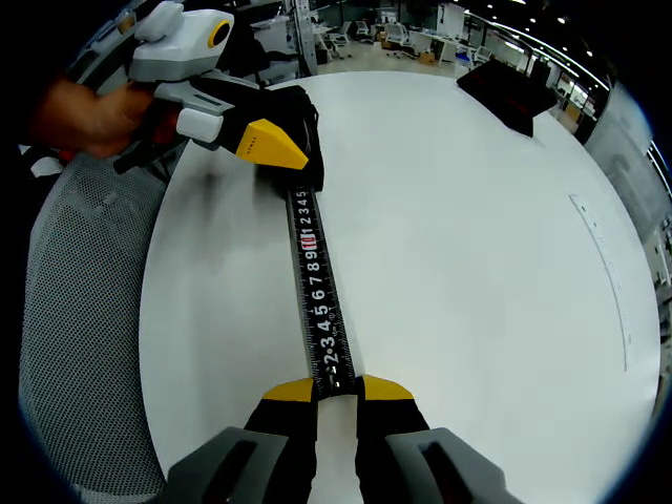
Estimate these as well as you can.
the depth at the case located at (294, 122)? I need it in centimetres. 14.2 centimetres
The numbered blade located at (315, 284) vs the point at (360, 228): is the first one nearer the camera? yep
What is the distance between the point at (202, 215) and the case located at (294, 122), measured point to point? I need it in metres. 0.127 metres
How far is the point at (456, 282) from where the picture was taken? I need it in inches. 5.5 inches
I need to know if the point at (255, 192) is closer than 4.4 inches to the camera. nope
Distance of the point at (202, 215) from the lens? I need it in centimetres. 18.8 centimetres
